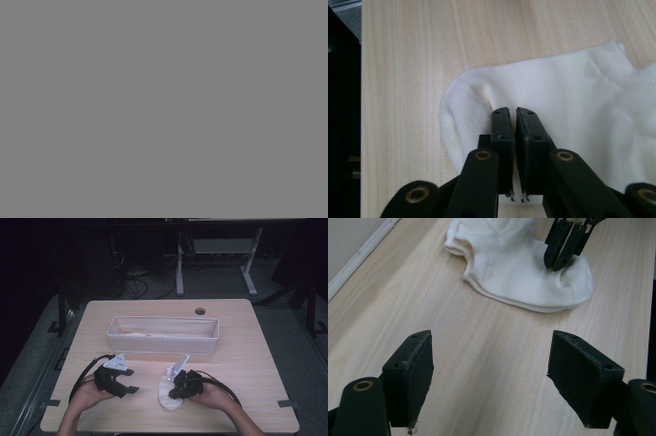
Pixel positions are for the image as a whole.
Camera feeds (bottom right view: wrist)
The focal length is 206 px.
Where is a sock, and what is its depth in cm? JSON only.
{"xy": [510, 270], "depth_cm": 21.1}
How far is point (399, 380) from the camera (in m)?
0.07
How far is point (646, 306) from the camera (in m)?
0.20
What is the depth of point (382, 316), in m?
0.18
